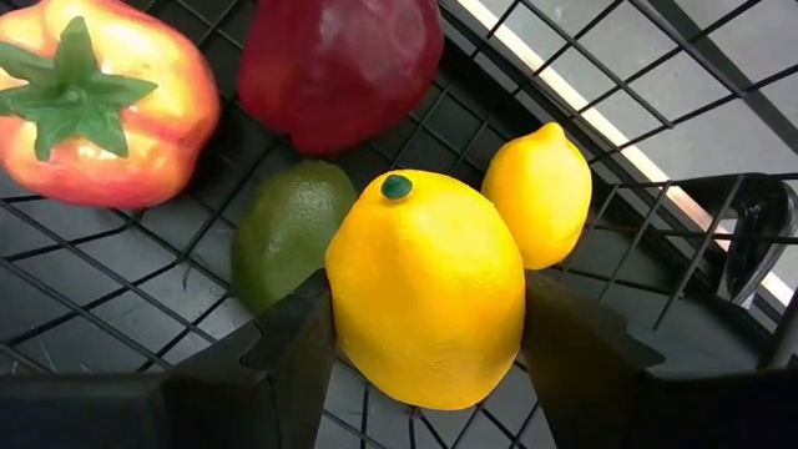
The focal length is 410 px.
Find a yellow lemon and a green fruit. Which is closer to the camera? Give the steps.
Yellow lemon: at (425, 263), depth: about 8.6 cm
Green fruit: at (289, 225), depth: about 17.0 cm
Comparison: 8.6 < 17.0
Closer: yellow lemon
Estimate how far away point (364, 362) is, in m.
0.10
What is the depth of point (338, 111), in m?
0.16
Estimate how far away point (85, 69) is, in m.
0.14
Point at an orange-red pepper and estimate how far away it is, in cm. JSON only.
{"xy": [109, 95], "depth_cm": 14.4}
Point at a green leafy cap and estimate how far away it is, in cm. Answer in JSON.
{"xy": [72, 97], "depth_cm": 14.0}
